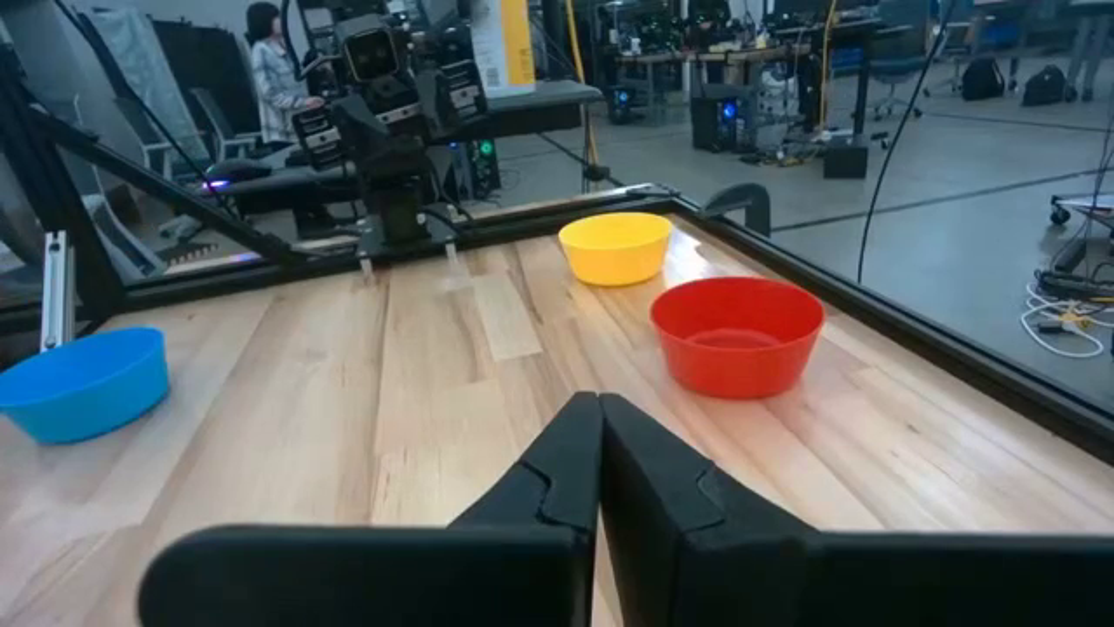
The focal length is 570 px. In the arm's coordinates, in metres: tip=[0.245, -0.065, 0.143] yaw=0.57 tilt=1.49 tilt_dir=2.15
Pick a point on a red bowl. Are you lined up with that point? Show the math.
Red bowl: at (737, 323)
Going straight down, the gripper lands: below the image
Error right in the image ≈ 0.120 m
Error up in the image ≈ 0.313 m
Image right, in the arm's axes = (cos(yaw), sin(yaw)) = (cos(0.57), sin(0.57)) = (0.842, 0.540)
Image up, in the arm's axes = (-sin(yaw), cos(yaw)) = (-0.540, 0.842)
Move = error right × image right + error up × image up = 0.120 × (0.842, 0.540) + 0.313 × (-0.540, 0.842) = (-0.068, 0.328) m
Goal = tip + move = (0.245, -0.065) + (-0.068, 0.328) = (0.177, 0.263) m
Length of the move = √((-0.068)² + 0.328²) = 0.335 m
Lined up (within 0.02 m)? 0.335 ≥ 0.02, so no
